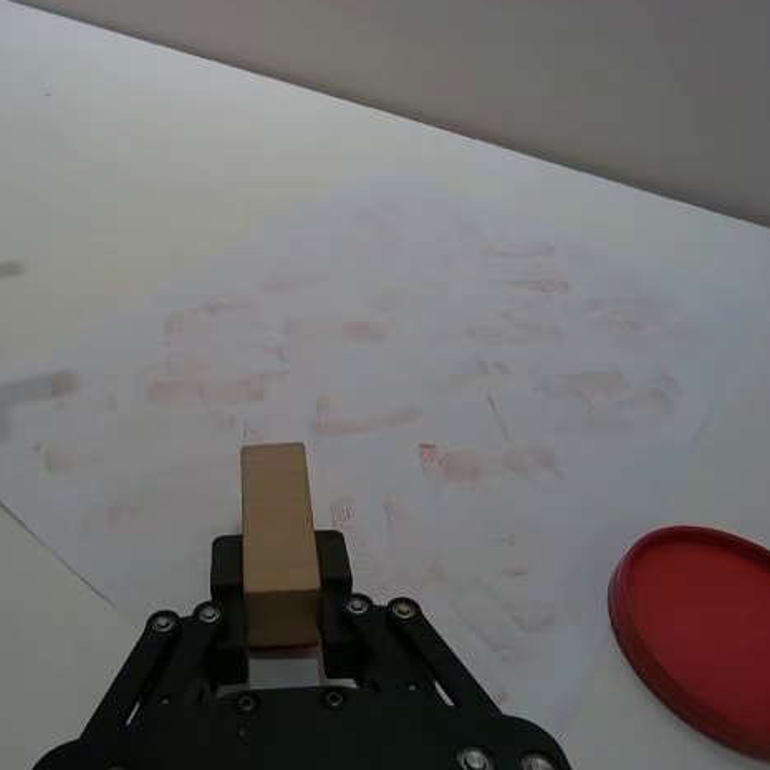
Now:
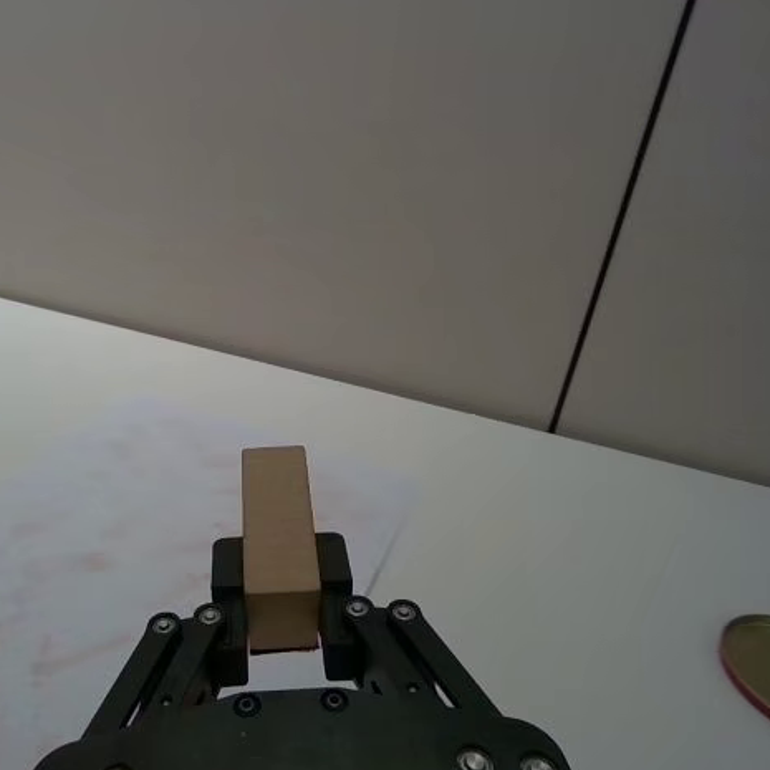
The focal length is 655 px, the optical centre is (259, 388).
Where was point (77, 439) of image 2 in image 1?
[320, 200]
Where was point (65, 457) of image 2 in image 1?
[310, 216]
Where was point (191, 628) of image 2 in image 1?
on the gripper
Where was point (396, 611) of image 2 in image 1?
on the gripper
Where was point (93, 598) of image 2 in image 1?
[366, 363]
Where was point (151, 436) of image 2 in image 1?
[407, 206]
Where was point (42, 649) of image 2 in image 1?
[315, 406]
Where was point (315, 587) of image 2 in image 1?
on the gripper
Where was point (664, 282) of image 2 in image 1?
out of view
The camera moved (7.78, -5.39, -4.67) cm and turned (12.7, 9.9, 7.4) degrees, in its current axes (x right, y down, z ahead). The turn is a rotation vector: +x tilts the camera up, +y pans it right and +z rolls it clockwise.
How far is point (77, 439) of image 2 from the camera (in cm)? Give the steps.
In image 1: (320, 200)
Lens distortion: small
Without the rotation = (320, 200) rotated by (-12.7, -9.9, -7.4) degrees = (192, 351)
Disparity in x = 192 - 77 = 115 px
Pixels from centre = 192 - 259 = -67 px
Depth = (focal length * move right - pixels from centre * move ahead) / disparity = (655 * 7.78 - (-67) * (-4.67)) / 115 = (5095.9 - 312.89) / 115 = 4783.01 / 115 = 41.6 cm
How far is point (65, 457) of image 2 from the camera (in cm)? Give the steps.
In image 1: (310, 216)
Lens distortion: small
Without the rotation = (310, 216) rotated by (-12.7, -9.9, -7.4) degrees = (184, 367)
Disparity in x = 184 - 65 = 119 px
Pixels from centre = 184 - 259 = -75 px
Depth = (focal length * move right - pixels from centre * move ahead) / disparity = (655 * 7.78 - (-75) * (-4.67)) / 119 = (5095.9 - 350.25) / 119 = 4745.65 / 119 = 39.9 cm
